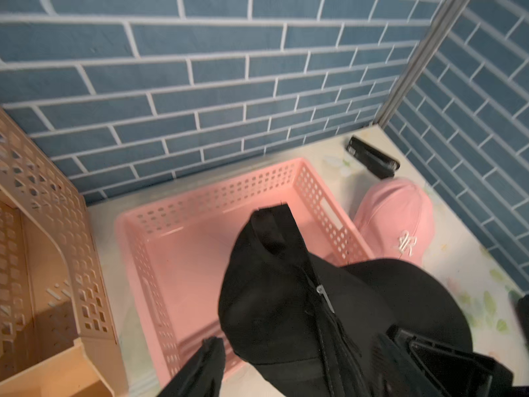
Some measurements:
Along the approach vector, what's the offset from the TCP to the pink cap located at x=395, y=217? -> 31.9 cm or so.
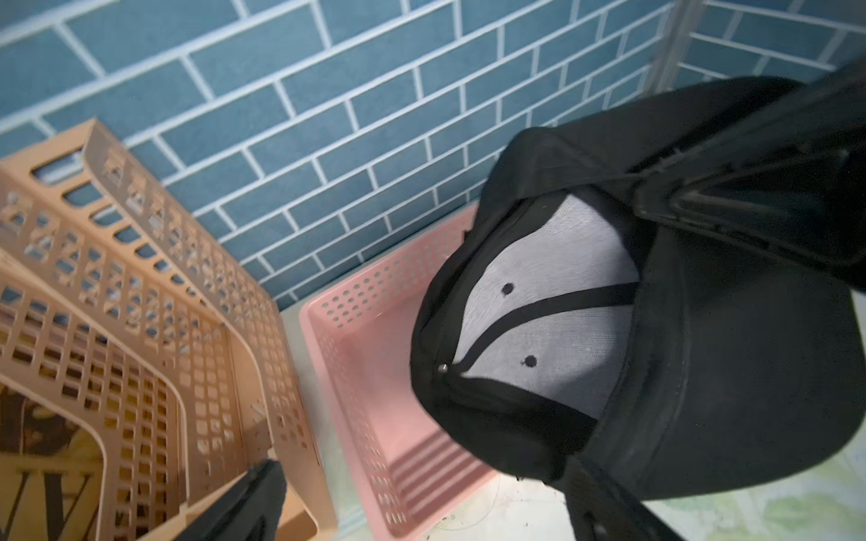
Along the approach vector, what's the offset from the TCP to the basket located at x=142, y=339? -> 18.6 cm or so.
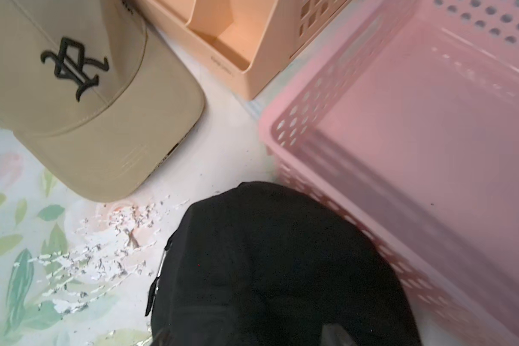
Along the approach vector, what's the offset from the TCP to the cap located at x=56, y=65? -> 19.5 cm or so.
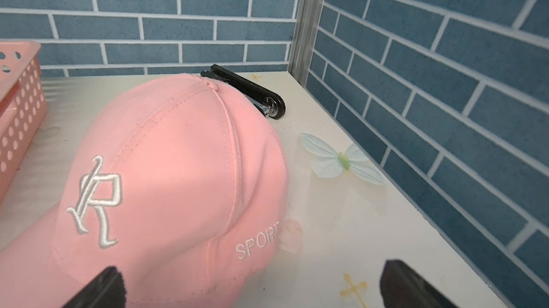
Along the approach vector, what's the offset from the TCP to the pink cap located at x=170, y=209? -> 5.5 cm or so.
